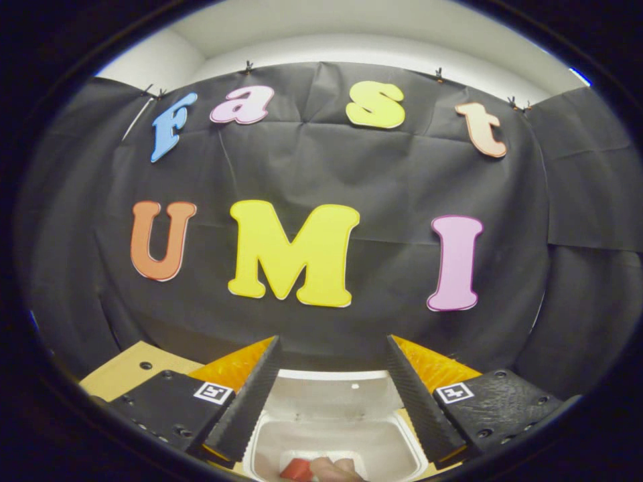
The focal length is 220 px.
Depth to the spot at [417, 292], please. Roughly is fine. ~52cm
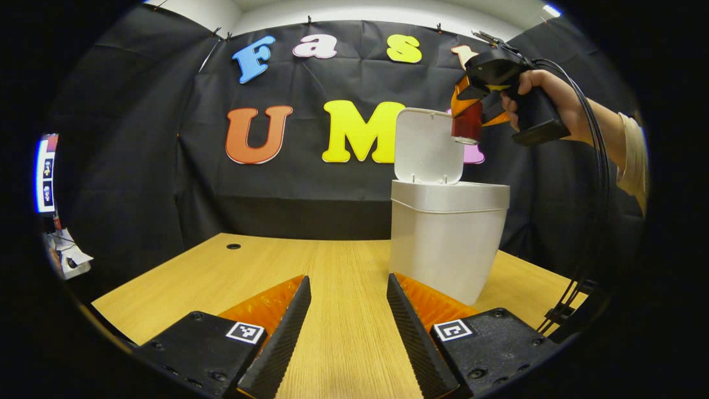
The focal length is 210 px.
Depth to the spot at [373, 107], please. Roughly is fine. ~75cm
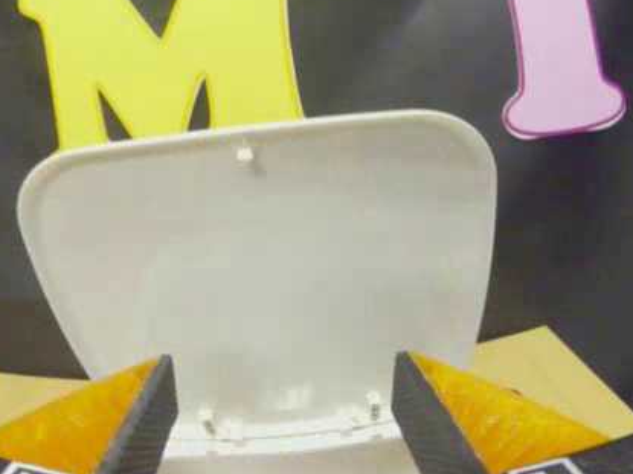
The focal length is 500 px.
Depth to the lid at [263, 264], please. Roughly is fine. ~20cm
